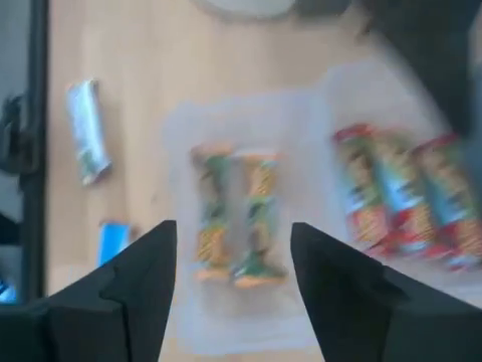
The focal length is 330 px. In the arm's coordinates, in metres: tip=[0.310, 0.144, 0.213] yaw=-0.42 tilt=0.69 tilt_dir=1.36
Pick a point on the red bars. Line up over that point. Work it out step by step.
Red bars: pixel (405, 196)
Spot straight below the gripper: (254, 268)
Offset right in the picture ≈ 0.134 m
Offset up in the picture ≈ 0.060 m
Picture right, in the arm's axes = (cos(yaw), sin(yaw)) = (cos(-0.42), sin(-0.42)) = (0.913, -0.408)
Picture up, in the arm's axes = (-sin(yaw), cos(yaw)) = (0.408, 0.913)
Move = offset right × picture right + offset up × picture up = 0.134 × (0.913, -0.408) + 0.060 × (0.408, 0.913) = (0.147, 0.000) m
New position = tip + move = (0.310, 0.144) + (0.147, 0.000) = (0.457, 0.144) m
Length of the move = √(0.147² + 0.000²) = 0.147 m
Already lined up (within 0.02 m)? 0.147 ≥ 0.02, so no
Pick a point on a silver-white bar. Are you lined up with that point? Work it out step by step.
Silver-white bar: pixel (86, 131)
Spot straight below the gripper: (254, 268)
Offset right in the picture ≈ -0.179 m
Offset up in the picture ≈ 0.148 m
Picture right, in the arm's axes = (cos(yaw), sin(yaw)) = (cos(-0.42), sin(-0.42)) = (0.913, -0.408)
Picture up, in the arm's axes = (-sin(yaw), cos(yaw)) = (0.408, 0.913)
Move = offset right × picture right + offset up × picture up = -0.179 × (0.913, -0.408) + 0.148 × (0.408, 0.913) = (-0.103, 0.208) m
New position = tip + move = (0.310, 0.144) + (-0.103, 0.208) = (0.207, 0.352) m
Length of the move = √((-0.103)² + 0.208²) = 0.232 m
Lined up (within 0.02 m)? 0.232 ≥ 0.02, so no
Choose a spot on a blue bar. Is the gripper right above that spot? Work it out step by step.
Blue bar: pixel (112, 239)
Spot straight below the gripper: (254, 268)
Offset right in the picture ≈ -0.140 m
Offset up in the picture ≈ 0.028 m
Picture right, in the arm's axes = (cos(yaw), sin(yaw)) = (cos(-0.42), sin(-0.42)) = (0.913, -0.408)
Picture up, in the arm's axes = (-sin(yaw), cos(yaw)) = (0.408, 0.913)
Move = offset right × picture right + offset up × picture up = -0.140 × (0.913, -0.408) + 0.028 × (0.408, 0.913) = (-0.116, 0.083) m
New position = tip + move = (0.310, 0.144) + (-0.116, 0.083) = (0.194, 0.227) m
Length of the move = √((-0.116)² + 0.083²) = 0.143 m
Lined up (within 0.02 m)? 0.143 ≥ 0.02, so no
